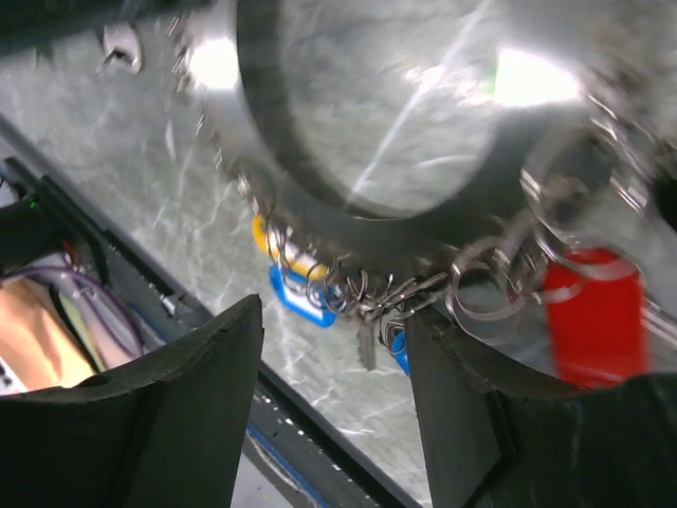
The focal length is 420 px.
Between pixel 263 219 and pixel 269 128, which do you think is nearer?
pixel 269 128

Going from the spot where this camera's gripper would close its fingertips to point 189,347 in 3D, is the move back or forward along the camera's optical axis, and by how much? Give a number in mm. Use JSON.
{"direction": "back", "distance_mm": 54}

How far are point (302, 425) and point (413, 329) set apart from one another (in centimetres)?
17.1

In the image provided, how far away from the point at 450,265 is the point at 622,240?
47mm

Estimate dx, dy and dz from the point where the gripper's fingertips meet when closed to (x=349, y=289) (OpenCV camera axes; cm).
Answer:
(0.7, -0.4, 1.4)

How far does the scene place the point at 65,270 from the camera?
1.500ft

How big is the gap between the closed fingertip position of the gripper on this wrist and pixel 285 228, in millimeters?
42

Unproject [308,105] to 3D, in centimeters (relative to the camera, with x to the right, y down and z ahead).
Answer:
(-1.3, -5.0, 14.2)

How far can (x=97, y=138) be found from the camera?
28.1 cm

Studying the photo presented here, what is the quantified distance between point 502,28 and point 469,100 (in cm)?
1.8

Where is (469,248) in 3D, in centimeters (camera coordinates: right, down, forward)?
(3.6, -0.1, 12.2)

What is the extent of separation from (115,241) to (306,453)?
9.64 inches

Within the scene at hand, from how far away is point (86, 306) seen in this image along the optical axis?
1.803ft

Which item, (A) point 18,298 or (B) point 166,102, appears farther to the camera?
(A) point 18,298

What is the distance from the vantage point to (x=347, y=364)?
0.647ft

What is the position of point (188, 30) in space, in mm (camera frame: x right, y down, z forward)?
(-63, -88, 165)

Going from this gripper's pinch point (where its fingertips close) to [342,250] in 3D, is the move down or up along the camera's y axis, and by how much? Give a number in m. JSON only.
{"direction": "up", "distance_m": 0.019}

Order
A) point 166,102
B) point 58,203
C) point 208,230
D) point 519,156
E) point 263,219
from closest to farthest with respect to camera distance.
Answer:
1. point 519,156
2. point 263,219
3. point 166,102
4. point 208,230
5. point 58,203

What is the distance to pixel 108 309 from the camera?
0.469 meters

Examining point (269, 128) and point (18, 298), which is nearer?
point (269, 128)

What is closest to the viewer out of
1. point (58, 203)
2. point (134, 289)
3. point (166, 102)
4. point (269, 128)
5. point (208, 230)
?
point (269, 128)

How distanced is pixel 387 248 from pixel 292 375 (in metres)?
0.130

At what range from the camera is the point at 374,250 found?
0.485 ft

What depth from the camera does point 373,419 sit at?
20.3 cm

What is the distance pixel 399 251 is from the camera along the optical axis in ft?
0.461

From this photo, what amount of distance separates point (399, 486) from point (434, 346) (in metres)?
0.155

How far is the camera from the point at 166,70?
190 mm
